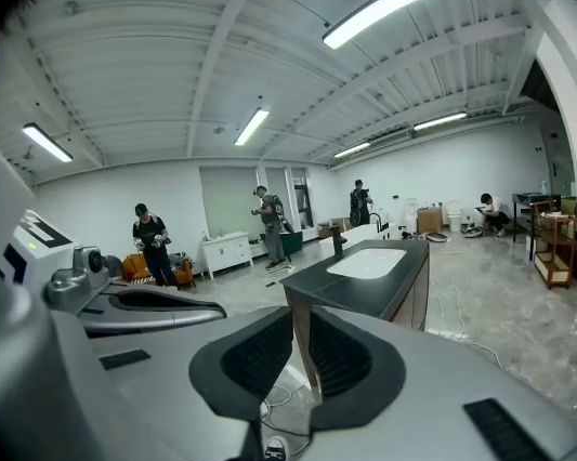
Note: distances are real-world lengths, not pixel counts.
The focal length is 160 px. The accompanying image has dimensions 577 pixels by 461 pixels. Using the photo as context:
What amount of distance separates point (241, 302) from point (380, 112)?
440.9 centimetres

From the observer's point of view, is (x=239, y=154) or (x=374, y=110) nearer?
(x=374, y=110)

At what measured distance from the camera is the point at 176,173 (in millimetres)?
3374

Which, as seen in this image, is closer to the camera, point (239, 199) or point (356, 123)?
point (356, 123)

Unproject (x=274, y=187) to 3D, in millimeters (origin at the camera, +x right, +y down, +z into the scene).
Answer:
(-441, -1315, 4953)

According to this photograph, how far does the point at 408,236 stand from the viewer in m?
3.379

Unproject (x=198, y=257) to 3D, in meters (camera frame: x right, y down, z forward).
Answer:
(-2.114, 0.622, 3.615)

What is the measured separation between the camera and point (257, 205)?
4584 mm

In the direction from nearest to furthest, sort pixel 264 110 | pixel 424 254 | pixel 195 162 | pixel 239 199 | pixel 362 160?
pixel 424 254 → pixel 264 110 → pixel 195 162 → pixel 239 199 → pixel 362 160

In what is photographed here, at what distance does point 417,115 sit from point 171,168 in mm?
5548

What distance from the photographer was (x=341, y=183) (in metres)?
5.956

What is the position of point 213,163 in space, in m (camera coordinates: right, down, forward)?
(-1.915, -1.677, 3.844)

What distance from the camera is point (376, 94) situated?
7.092 feet

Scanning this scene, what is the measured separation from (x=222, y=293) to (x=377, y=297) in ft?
8.468

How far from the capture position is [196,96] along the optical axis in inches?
63.68

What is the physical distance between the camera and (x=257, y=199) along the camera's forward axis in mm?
4591

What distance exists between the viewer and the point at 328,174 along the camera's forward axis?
19.793 ft

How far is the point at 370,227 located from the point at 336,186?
3.859 m

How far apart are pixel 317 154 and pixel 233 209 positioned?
3.127 metres

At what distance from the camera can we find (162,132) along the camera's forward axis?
238.1 cm

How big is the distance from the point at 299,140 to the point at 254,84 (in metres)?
2.306

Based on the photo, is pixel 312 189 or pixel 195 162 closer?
pixel 195 162

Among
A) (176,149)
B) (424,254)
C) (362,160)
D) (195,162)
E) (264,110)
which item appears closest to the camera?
(424,254)
